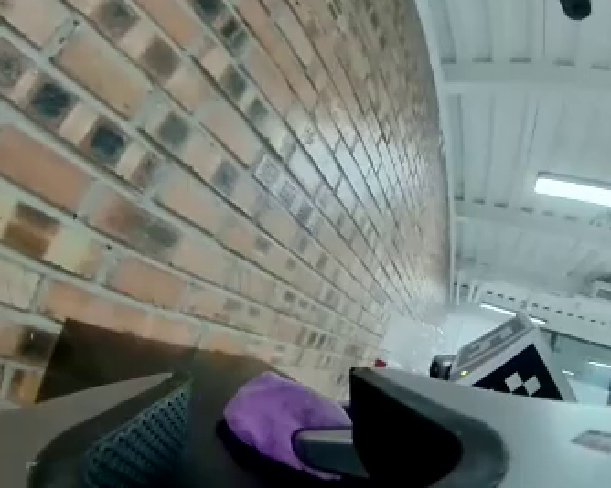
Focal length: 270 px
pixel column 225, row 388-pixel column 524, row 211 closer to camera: Pixel column 225, row 388
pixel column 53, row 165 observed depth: 20.5 centimeters
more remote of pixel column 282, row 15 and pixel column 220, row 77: Pixel column 282, row 15
